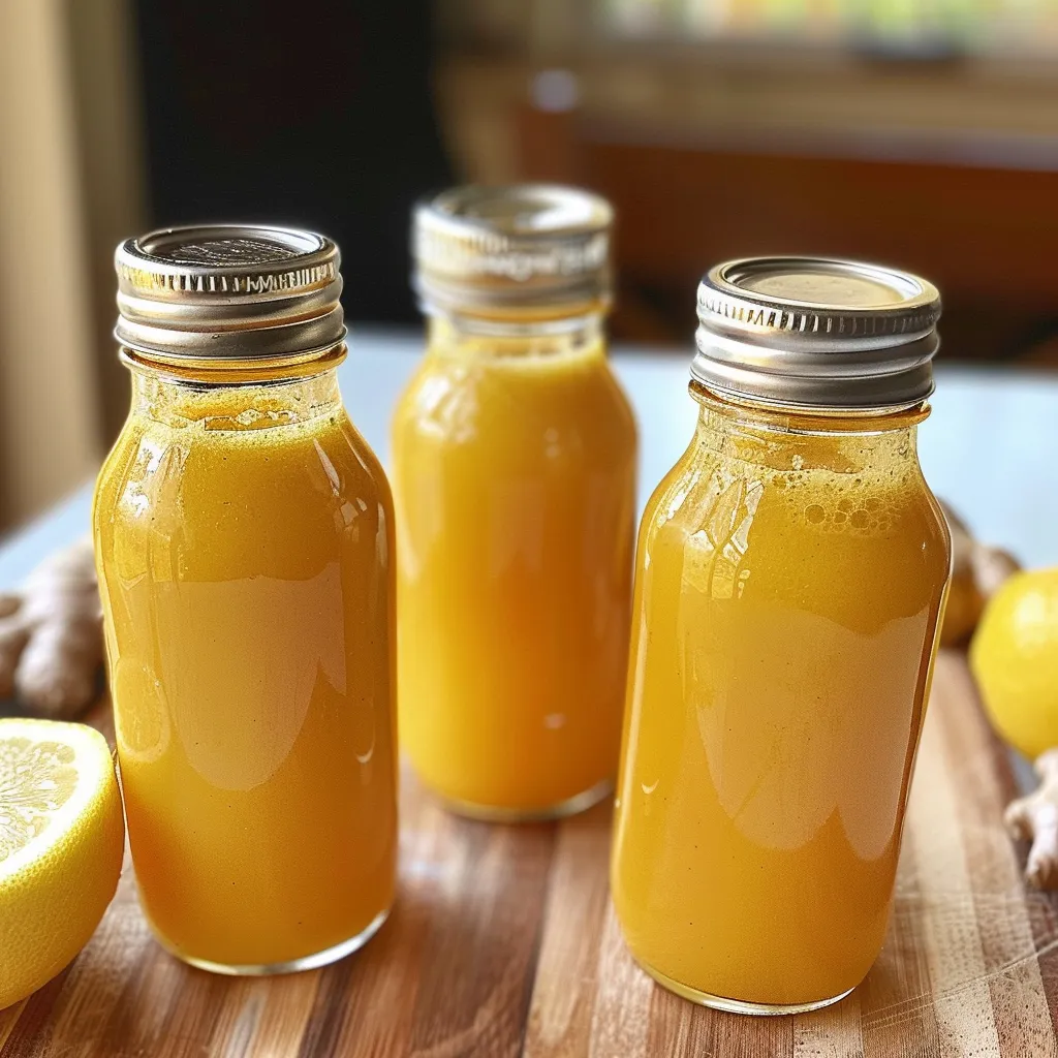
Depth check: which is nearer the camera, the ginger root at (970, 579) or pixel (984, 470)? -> ginger root at (970, 579)
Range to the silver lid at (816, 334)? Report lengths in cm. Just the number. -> 33.1
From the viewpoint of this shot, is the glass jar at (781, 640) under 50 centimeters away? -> Yes.
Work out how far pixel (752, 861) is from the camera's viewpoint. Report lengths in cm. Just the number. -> 37.2
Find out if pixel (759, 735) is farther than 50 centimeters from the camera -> No.
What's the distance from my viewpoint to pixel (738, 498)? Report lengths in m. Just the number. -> 0.354
